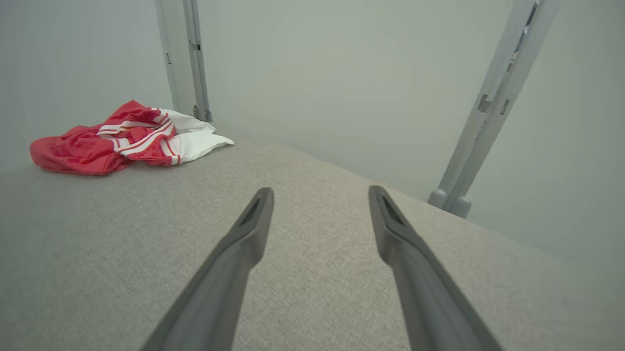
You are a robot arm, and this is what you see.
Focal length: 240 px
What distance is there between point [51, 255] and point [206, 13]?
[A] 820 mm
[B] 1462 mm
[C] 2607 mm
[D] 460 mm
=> [A]
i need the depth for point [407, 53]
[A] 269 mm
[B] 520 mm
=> [B]
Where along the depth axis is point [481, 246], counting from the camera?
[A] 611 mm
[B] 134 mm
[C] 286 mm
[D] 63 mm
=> [C]
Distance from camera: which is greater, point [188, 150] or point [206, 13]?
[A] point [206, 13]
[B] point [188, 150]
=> [A]
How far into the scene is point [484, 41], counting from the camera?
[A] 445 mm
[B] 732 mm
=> [A]
